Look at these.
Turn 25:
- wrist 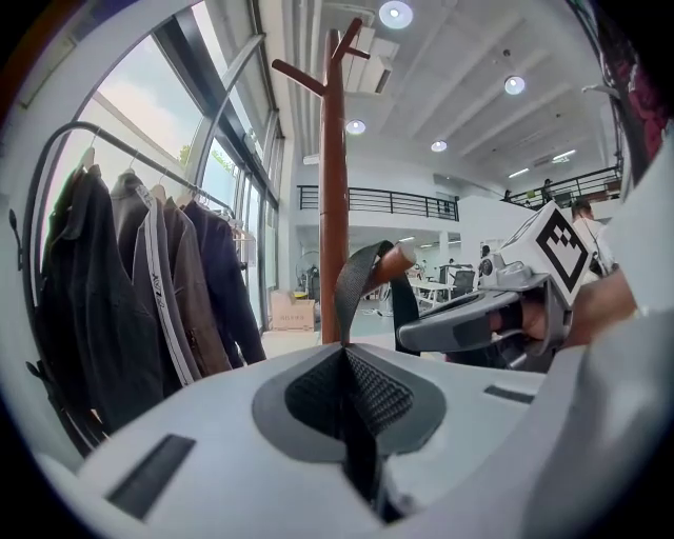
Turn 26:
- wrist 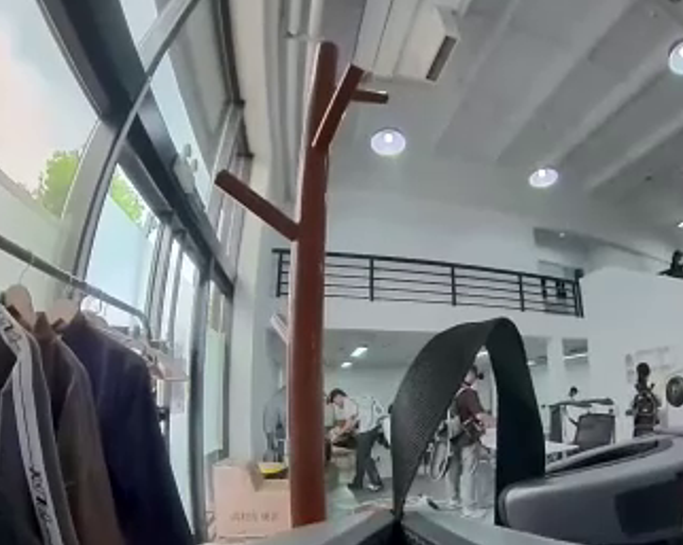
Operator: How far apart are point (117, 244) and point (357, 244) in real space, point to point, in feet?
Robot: Somewhere around 13.0 feet.
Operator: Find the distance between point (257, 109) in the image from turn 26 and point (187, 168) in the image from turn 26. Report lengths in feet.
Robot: I'd say 7.0 feet.
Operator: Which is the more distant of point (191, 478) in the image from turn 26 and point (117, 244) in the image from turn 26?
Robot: Point (191, 478) in the image from turn 26 is farther.
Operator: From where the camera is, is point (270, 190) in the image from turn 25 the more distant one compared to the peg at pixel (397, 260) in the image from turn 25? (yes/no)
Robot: yes
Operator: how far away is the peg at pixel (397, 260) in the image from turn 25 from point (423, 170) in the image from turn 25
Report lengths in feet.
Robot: It's about 21.4 feet.
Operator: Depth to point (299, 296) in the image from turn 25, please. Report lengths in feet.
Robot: Around 10.2 feet.
